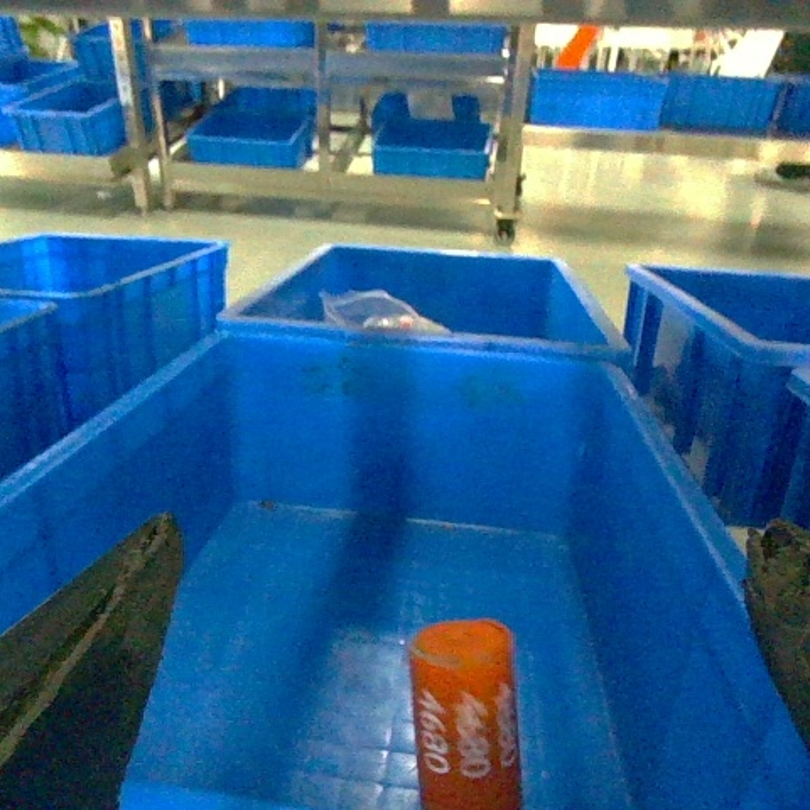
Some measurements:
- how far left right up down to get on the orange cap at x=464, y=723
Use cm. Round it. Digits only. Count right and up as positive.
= (2, -13)
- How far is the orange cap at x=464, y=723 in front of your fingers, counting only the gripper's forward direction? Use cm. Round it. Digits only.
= 7
